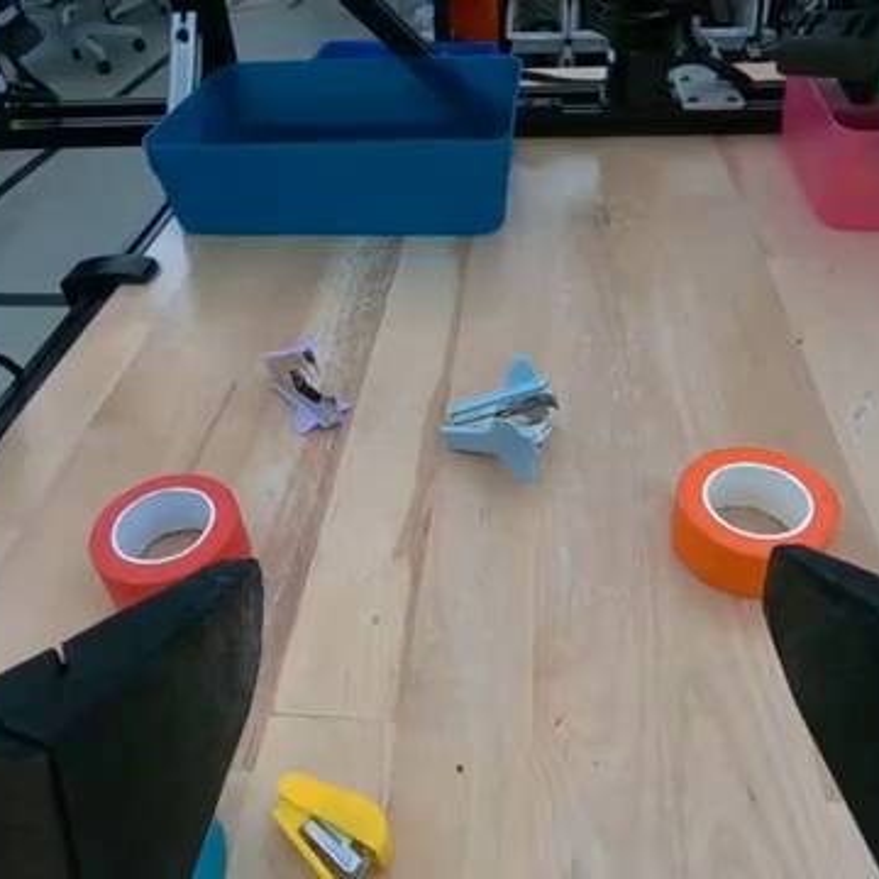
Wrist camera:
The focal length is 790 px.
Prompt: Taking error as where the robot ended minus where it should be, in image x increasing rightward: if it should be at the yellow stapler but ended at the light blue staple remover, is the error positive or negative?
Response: positive

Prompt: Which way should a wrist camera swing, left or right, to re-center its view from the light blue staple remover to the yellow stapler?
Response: left

